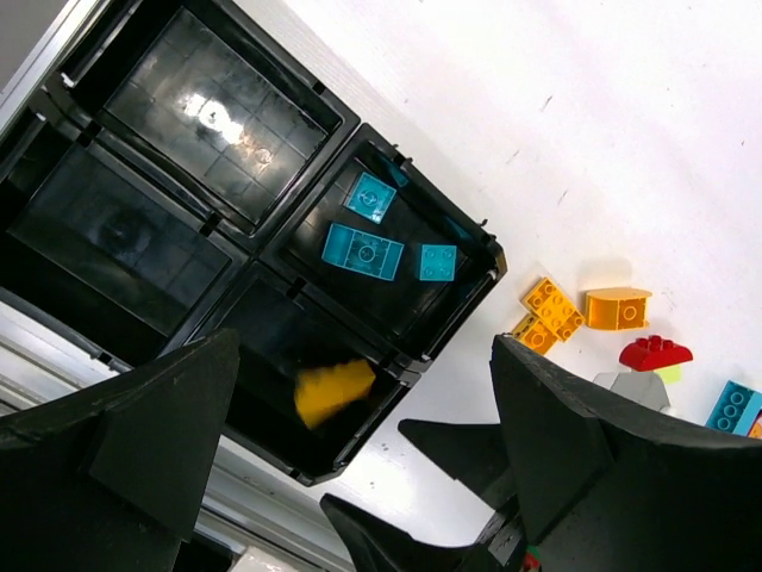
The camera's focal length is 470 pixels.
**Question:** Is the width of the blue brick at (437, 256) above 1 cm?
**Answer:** Yes

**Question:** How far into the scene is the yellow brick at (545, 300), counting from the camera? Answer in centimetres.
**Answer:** 44.3 cm

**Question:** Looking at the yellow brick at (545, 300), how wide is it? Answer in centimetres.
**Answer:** 3.1 cm

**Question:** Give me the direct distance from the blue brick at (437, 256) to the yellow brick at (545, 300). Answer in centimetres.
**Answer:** 11.9 cm

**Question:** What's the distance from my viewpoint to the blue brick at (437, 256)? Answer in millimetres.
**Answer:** 409 mm

